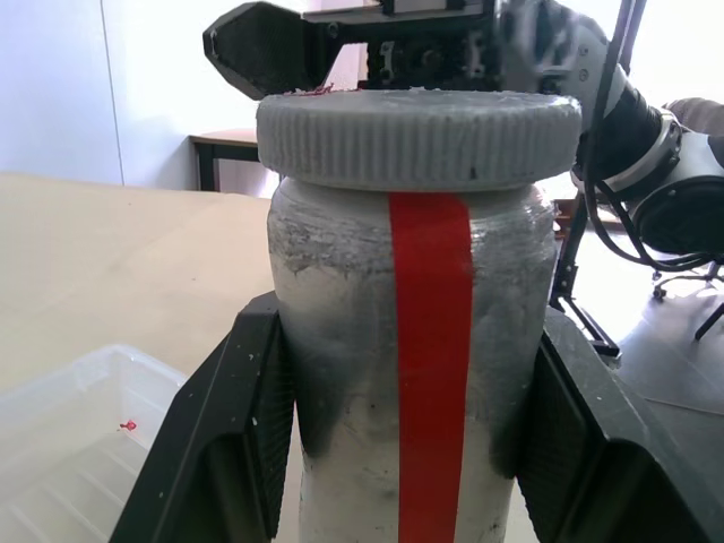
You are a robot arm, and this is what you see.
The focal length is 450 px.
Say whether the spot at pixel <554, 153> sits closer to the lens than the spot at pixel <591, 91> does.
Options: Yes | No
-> Yes
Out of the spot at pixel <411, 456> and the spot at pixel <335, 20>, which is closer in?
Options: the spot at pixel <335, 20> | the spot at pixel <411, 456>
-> the spot at pixel <411, 456>
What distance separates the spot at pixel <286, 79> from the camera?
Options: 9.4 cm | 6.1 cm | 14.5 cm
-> 14.5 cm
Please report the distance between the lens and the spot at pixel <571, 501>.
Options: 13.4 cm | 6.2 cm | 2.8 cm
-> 6.2 cm
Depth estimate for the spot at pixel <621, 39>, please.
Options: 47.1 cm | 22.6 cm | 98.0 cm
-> 22.6 cm
